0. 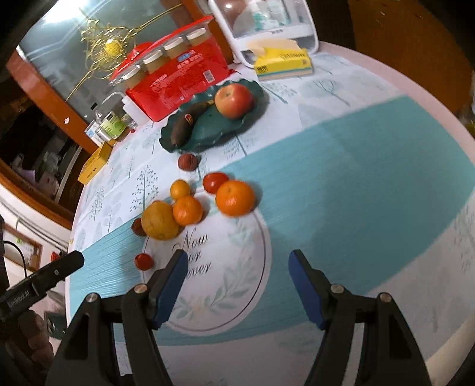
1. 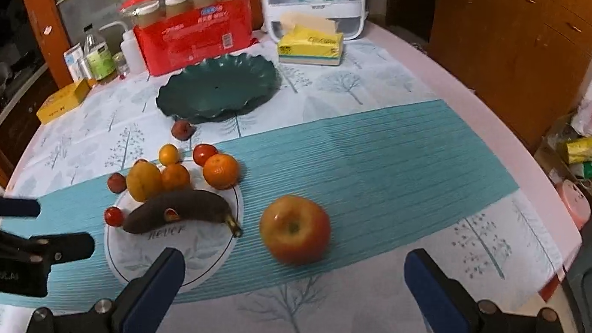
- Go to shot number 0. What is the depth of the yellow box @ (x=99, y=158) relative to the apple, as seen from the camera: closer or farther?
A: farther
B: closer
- A: farther
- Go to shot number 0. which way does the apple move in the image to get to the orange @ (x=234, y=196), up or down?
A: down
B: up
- A: down
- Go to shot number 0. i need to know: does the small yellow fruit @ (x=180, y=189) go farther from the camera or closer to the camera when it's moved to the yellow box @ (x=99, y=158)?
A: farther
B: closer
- A: farther
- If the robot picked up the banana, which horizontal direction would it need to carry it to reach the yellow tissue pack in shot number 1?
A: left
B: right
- B: right
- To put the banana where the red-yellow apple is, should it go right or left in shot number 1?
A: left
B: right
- B: right
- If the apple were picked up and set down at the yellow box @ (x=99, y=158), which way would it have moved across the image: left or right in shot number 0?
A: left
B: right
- A: left
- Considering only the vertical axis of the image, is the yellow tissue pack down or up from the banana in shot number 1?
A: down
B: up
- B: up
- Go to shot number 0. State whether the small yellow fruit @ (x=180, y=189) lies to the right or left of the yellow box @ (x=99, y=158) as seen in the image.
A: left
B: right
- B: right
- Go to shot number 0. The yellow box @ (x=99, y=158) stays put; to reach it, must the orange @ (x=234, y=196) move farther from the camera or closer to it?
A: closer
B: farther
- B: farther
